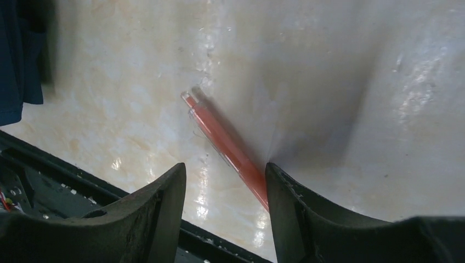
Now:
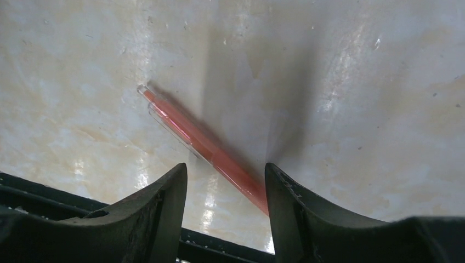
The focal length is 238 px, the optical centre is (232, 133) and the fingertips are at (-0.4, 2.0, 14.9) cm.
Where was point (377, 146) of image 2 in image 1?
[407, 175]
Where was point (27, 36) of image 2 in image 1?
[94, 65]
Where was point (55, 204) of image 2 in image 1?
[116, 197]
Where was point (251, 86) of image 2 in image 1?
[268, 106]
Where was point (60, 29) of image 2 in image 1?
[116, 58]
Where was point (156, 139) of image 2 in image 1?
[188, 152]
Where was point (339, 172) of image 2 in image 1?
[364, 199]
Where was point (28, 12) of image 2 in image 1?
[95, 47]
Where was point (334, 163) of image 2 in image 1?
[358, 189]
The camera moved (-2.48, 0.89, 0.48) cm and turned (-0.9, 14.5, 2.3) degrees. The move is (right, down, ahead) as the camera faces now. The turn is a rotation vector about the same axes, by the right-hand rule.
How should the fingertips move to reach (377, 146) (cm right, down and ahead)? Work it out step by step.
Same point in image 1: (407, 175)
Lens distortion: small
With the camera's turn undone = (407, 175) rotated by (0.9, -14.5, -2.3) degrees = (328, 161)
Parallax in x = 328 - 377 = -49 px
Pixels from centre = 328 - 232 = 96 px
Depth = (focal length * move right - pixels from centre * move ahead) / parallax = (238 * (-2.48) - 96 * 0.48) / (-49) = (-590.24 - 46.08) / (-49) = -636.32 / (-49) = 13.0 cm
Right of the camera = (x - centre x) * depth / focal length = (377 - 232) * 13.0 / 238 = 7.9 cm
Down from the camera = (y - centre y) * depth / focal length = (146 - 133) * 13.0 / 238 = 0.7 cm
From the fingertips = (right, down, depth) - fingertips = (7.9, 0.7, 13.0) - (-0.4, 2.0, 14.9) = (8.3, -1.3, -1.9) cm
Would closing now pinch that exact spot? no
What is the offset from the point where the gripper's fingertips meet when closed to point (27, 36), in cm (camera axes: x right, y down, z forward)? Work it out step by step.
Same point in image 1: (94, 65)
Lens distortion: small
With the camera's turn undone = (94, 65) rotated by (0.9, -14.5, -2.3) degrees = (-7, 54)
Parallax in x = -7 - 27 = -34 px
Pixels from centre = -7 - 232 = -239 px
Depth = (focal length * move right - pixels from centre * move ahead) / parallax = (238 * (-2.48) - (-239) * 0.48) / (-34) = (-590.24 - (-114.72)) / (-34) = -475.52 / (-34) = 14.0 cm
Right of the camera: about -12.3 cm
Down from the camera: about -5.8 cm
From the fingertips = (right, down, depth) - fingertips = (-12.3, -5.8, 14.0) - (-0.4, 2.0, 14.9) = (-11.9, -7.8, -0.9) cm
Would closing now pinch that exact spot? no
